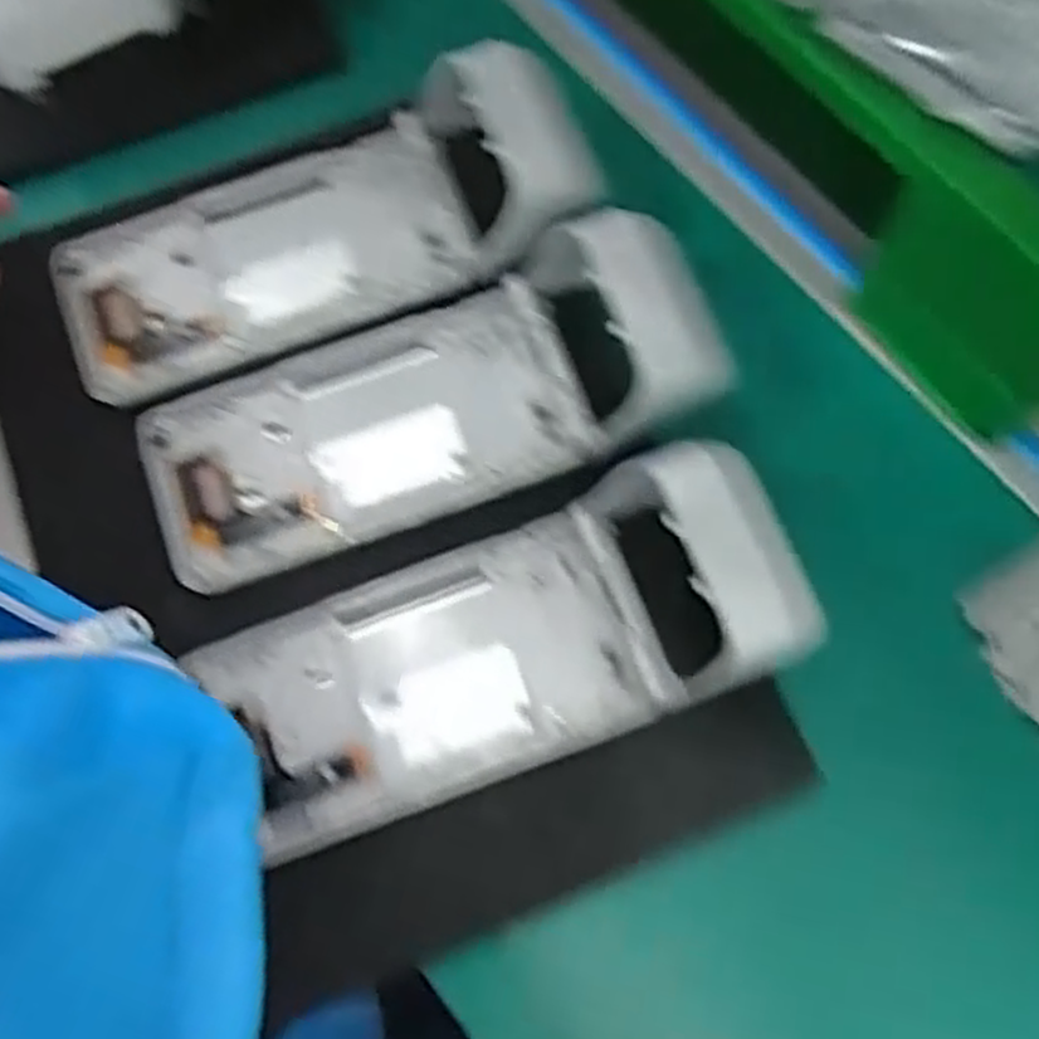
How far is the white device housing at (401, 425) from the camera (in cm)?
39.2
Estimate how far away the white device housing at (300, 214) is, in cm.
41.1
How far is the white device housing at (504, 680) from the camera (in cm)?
36.9
